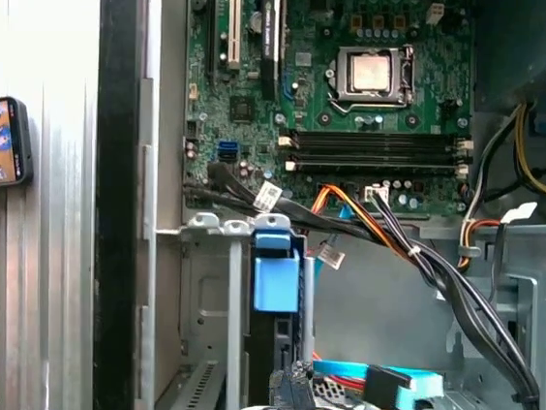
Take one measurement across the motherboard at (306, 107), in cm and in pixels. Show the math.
Physical size ≈ 24.5 cm
Opposite edges: (186, 107), (470, 109)
Size in the image = sqrt((470 - 186)^2 + (109 - 107)^2) = 284 px
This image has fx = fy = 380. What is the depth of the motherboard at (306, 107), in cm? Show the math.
Depth = focal length * physical size / size in the image = 380 * 24.5 / 284 = 32.8 cm
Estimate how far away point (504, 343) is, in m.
0.230
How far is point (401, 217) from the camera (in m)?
0.335
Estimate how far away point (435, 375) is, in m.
0.155
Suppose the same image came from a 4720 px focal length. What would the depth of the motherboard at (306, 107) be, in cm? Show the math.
Depth = focal length * physical size / size in the image = 4720 * 24.5 / 284 = 407.2 cm
